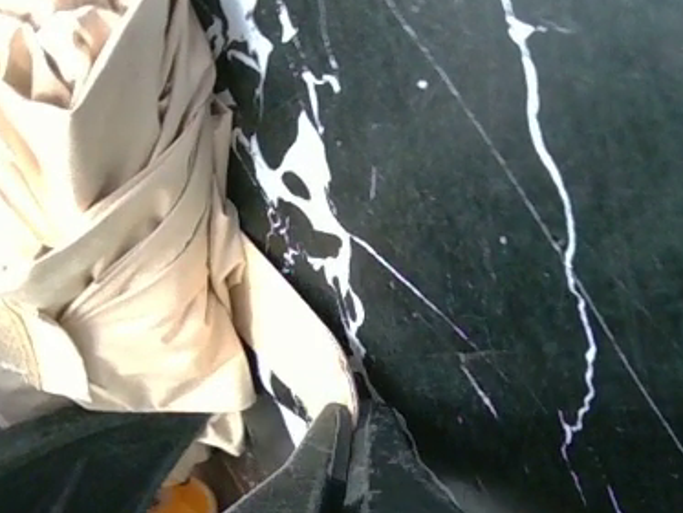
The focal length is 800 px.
Question: Need to know the nearer one: the point at (270, 392) or the umbrella at (96, 191). Answer in a sentence.
Answer: Comparing how far the point at (270, 392) and the umbrella at (96, 191) are from the camera, the nearer is the umbrella at (96, 191).

Question: Depth estimate for the point at (599, 486), please. Answer in a sentence.
Answer: Relative to the camera, the point at (599, 486) sits at a depth of 0.106m.

Question: Please tell me the depth of the point at (557, 479) as seen from the camera. Answer in a sentence.
Answer: From where the picture was taken, the point at (557, 479) is about 0.113m away.

Question: From where this photo was taken, how far away is the point at (251, 132)? Answer in a sentence.
Answer: From where the picture was taken, the point at (251, 132) is about 0.163m away.

Question: Determine whether the point at (416, 226) is positioned at a distance of less than 0.2m from the camera.
Answer: Yep.

Question: what's the real distance the point at (330, 453) to the umbrella at (96, 191)
Answer in a sentence.
Answer: In the real scene, the point at (330, 453) and the umbrella at (96, 191) are separated by 0.065m, point to point.

Question: What depth would a depth sensor at the camera report for the point at (608, 239)? Answer in a sentence.
Answer: The camera sees the point at (608, 239) at a depth of 0.095m.

Question: Depth estimate for the point at (330, 453), please. Answer in a sentence.
Answer: From where the picture was taken, the point at (330, 453) is about 0.110m away.

